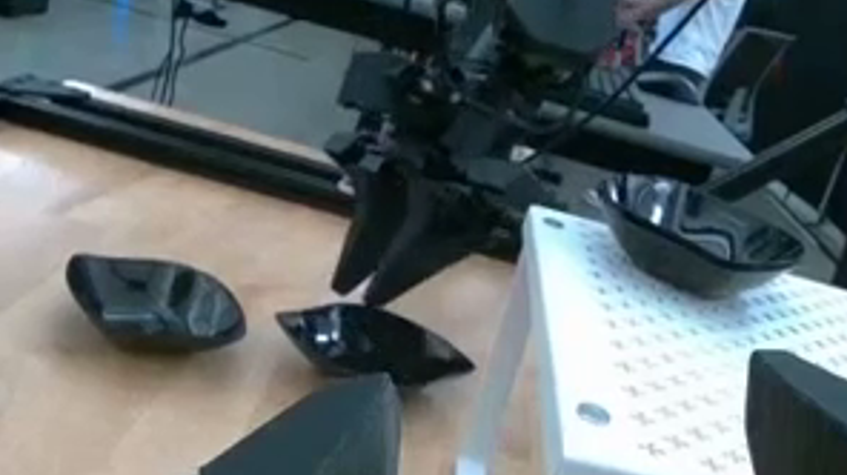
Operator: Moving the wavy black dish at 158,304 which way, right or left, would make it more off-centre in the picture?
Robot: Left
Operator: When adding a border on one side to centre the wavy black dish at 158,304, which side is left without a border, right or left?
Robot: Right
